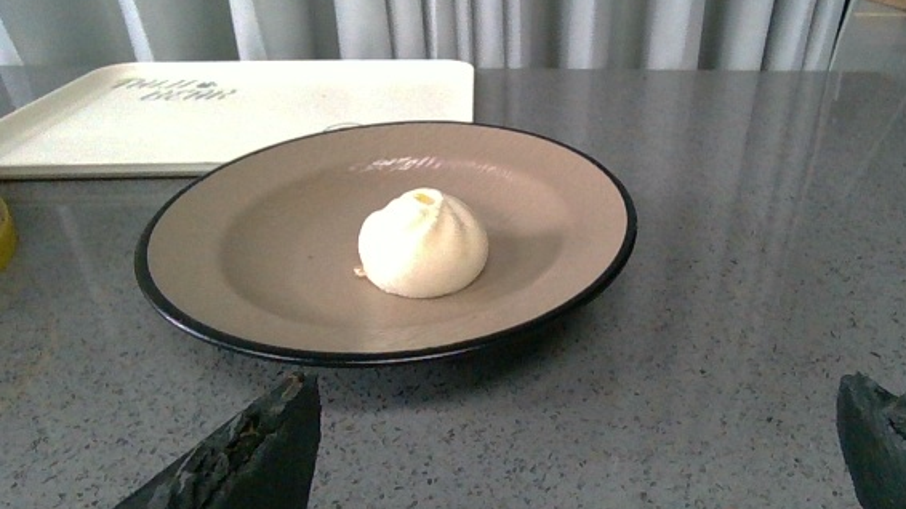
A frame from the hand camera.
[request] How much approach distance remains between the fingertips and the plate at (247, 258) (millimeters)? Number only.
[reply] 184
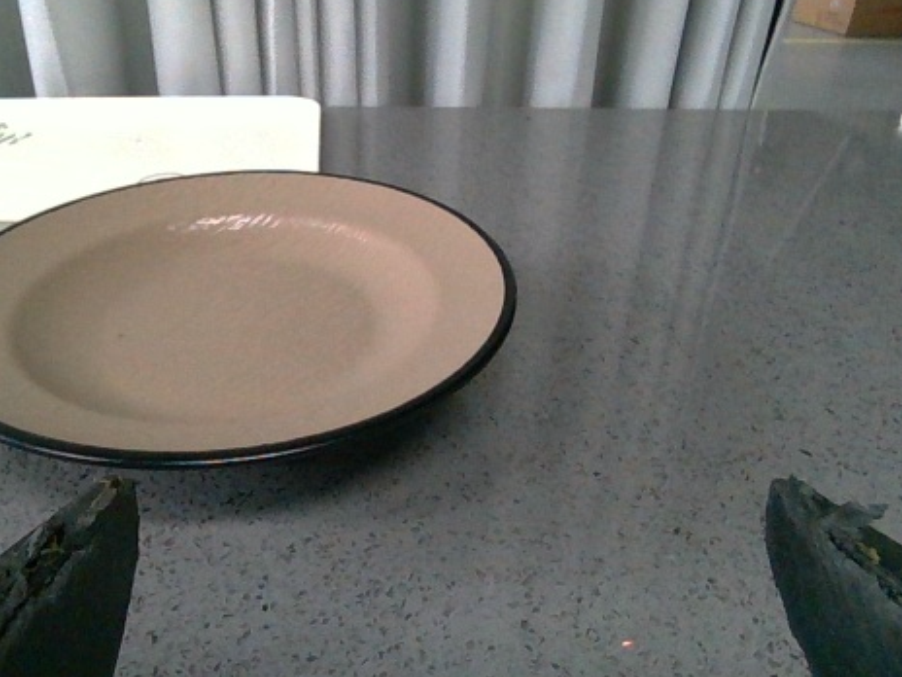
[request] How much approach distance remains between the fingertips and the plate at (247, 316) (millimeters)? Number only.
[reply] 220
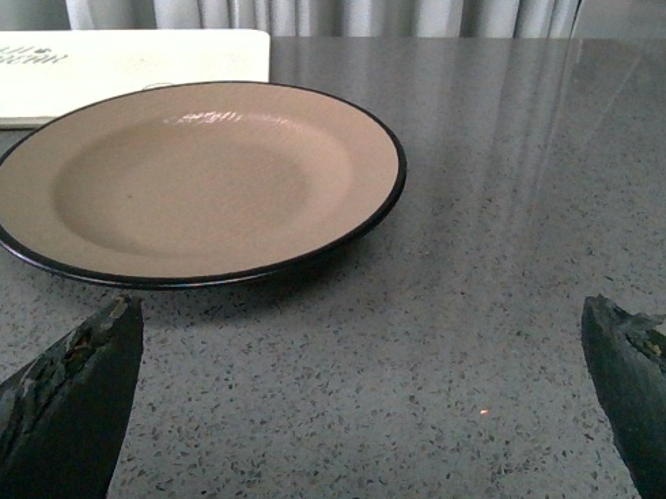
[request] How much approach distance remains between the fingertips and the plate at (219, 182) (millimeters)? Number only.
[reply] 221
